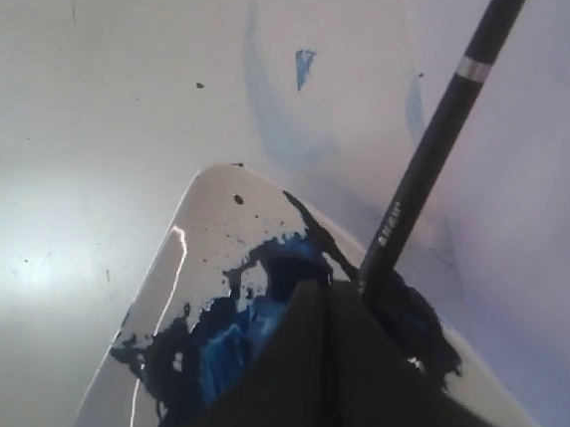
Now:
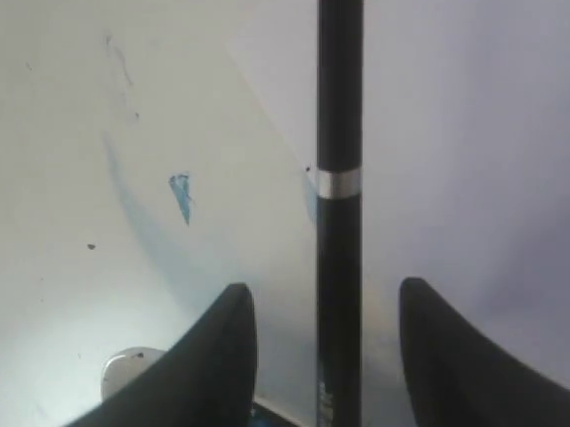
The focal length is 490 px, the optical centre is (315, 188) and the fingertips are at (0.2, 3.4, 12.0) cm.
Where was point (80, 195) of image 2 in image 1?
[205, 43]
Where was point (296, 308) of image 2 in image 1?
[372, 182]
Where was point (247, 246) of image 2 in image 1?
[344, 122]
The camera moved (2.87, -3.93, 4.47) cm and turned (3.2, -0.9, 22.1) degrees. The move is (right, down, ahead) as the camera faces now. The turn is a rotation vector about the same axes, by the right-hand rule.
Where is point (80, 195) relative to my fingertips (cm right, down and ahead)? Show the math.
Same point in image 1: (205, 43)
Lens distortion: small
Without the rotation = (205, 43) rotated by (-3.2, 0.9, -22.1) degrees = (174, 122)
Parallax in x = 174 - 80 = 94 px
Pixels from centre = 174 - 315 = -141 px
Depth = (focal length × move right - pixels from centre × move ahead) / parallax = (490 × 2.87 - (-141) × 4.47) / 94 = (1406.3 - (-630.27)) / 94 = 2036.57 / 94 = 21.7 cm
Right of the camera = (x - centre x) × depth / focal length = (80 - 315) × 21.7 / 490 = -10.4 cm
Down from the camera = (y - centre y) × depth / focal length = (195 - 188) × 21.7 / 490 = 0.3 cm
Offset = (right, down, depth) - fingertips = (-10.4, 0.3, 21.7) - (0.2, 3.4, 12.0) = (-10.6, -3.1, 9.7) cm
Would closing now pinch that exact spot? no
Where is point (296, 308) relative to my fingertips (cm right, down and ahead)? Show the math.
Same point in image 1: (372, 182)
Lens distortion: small
Without the rotation = (372, 182) rotated by (-3.2, 0.9, -22.1) degrees = (378, 186)
Parallax in y = 186 - 308 = -122 px
Pixels from centre = 186 - 188 = -2 px
Depth = (focal length × move down - pixels from centre × move ahead) / parallax = (490 × (-3.93) - (-2) × 4.47) / (-122) = (-1925.7 - (-8.94)) / (-122) = -1916.76 / (-122) = 15.7 cm
Right of the camera = (x - centre x) × depth / focal length = (296 - 315) × 15.7 / 490 = -0.6 cm
Down from the camera = (y - centre y) × depth / focal length = (308 - 188) × 15.7 / 490 = 3.8 cm
Offset = (right, down, depth) - fingertips = (-0.6, 3.8, 15.7) - (0.2, 3.4, 12.0) = (-0.8, 0.4, 3.7) cm
Would closing now pinch that exact spot? no
